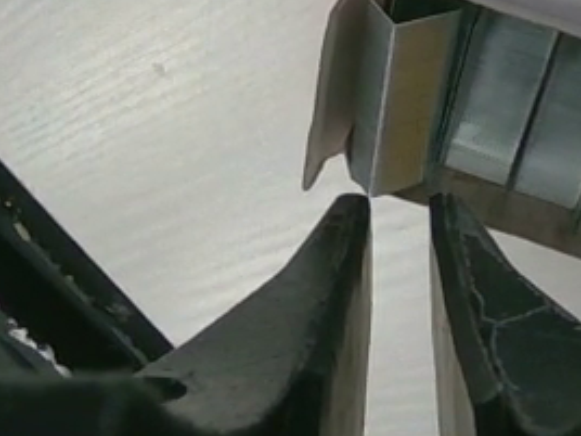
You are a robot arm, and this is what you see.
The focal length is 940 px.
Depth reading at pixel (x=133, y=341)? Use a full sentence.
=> The distance between the lens and pixel (x=133, y=341) is 0.266 meters.
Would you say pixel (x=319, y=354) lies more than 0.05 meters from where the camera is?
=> yes
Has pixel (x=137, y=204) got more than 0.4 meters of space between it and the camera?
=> no
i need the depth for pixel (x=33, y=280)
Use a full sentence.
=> Measured from the camera, pixel (x=33, y=280) is 0.258 meters away.
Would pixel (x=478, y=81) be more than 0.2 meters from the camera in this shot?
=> no
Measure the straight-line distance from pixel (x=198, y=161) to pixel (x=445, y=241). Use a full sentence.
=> A string stretched from pixel (x=198, y=161) to pixel (x=445, y=241) would measure 0.086 meters.
